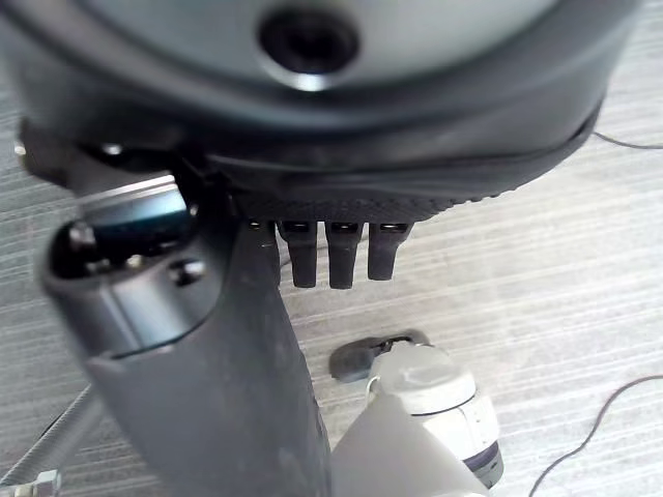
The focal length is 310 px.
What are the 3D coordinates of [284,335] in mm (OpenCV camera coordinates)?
(-12, 20, 80)

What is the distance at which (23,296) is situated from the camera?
0.660 m

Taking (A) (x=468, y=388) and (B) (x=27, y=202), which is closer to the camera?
(A) (x=468, y=388)

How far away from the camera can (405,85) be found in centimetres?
5.0

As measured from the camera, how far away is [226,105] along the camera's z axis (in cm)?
5.0

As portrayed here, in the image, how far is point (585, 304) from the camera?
0.606m

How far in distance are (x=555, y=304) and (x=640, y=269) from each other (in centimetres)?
18.2

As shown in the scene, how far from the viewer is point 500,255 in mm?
622

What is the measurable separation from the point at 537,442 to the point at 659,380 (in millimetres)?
265

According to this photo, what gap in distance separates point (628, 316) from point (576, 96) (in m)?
0.773

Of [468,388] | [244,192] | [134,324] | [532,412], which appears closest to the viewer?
[134,324]

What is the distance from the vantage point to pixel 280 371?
0.074m

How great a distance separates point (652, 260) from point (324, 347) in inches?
26.19

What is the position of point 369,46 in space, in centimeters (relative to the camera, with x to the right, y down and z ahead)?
(0.6, -3.1, 4.6)

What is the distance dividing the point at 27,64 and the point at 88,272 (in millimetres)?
32

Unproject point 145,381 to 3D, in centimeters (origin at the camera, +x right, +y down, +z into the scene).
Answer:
(-3.0, 2.0, 5.1)

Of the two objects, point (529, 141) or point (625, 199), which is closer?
point (529, 141)

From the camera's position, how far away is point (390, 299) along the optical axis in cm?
62.3

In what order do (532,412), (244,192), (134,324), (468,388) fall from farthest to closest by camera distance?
(532,412) → (468,388) → (244,192) → (134,324)

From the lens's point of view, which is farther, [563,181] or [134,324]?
[563,181]

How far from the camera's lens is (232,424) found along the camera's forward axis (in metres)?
0.062

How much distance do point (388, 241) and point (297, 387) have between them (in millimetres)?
92

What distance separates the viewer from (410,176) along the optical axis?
64 millimetres
